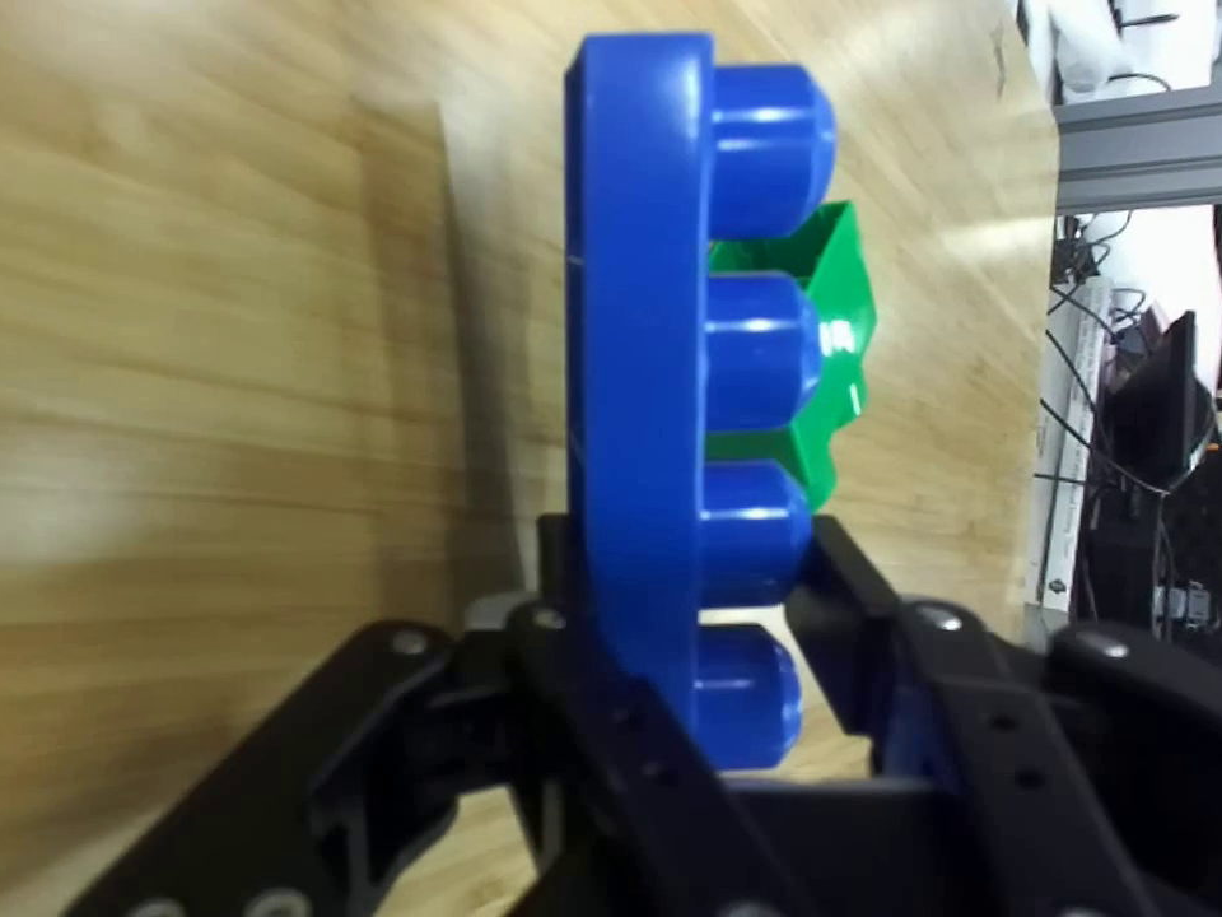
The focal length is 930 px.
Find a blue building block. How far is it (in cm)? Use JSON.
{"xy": [698, 138], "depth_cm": 12.6}
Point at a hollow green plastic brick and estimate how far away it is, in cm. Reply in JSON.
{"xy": [816, 256], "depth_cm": 22.1}
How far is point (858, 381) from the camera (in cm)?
24.3
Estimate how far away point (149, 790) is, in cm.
11.6
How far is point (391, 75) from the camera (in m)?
0.140
